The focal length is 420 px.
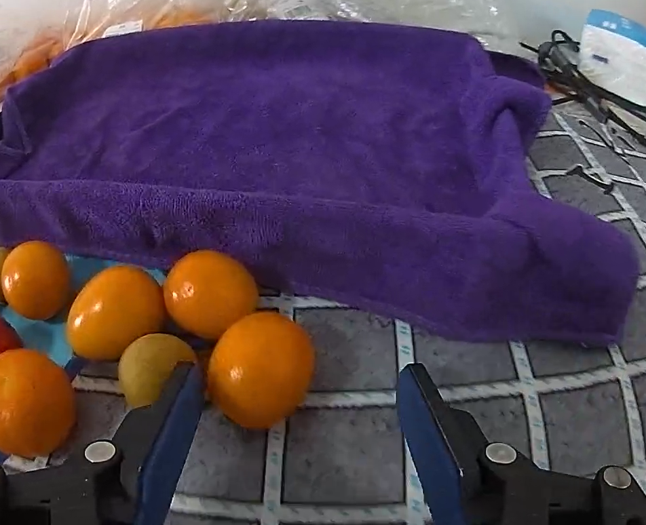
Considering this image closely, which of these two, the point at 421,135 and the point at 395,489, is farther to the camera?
the point at 421,135

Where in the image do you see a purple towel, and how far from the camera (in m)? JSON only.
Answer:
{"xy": [264, 156], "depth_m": 0.209}

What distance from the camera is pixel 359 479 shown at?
11.2 centimetres

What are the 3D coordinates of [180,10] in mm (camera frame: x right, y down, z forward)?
(-131, -238, 325)

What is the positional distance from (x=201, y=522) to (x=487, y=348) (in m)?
0.111

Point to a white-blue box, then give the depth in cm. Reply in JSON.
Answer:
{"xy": [624, 57], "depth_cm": 25.9}

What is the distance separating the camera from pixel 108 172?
8.18 inches

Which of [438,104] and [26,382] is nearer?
[26,382]

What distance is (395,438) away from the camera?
121 millimetres

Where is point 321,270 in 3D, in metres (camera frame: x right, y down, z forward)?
(-0.001, 0.003, 0.147)

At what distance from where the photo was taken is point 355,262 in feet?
0.464

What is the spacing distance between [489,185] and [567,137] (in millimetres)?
104

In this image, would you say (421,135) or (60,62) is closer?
(421,135)

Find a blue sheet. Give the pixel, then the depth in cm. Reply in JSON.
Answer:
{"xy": [41, 325], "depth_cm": 14.9}

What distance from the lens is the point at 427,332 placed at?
14.6 cm

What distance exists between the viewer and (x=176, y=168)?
206 millimetres

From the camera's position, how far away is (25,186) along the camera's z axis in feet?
0.509

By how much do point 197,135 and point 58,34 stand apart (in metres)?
0.309

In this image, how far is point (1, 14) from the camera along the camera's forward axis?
1.175 ft

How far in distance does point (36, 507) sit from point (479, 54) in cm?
29.6
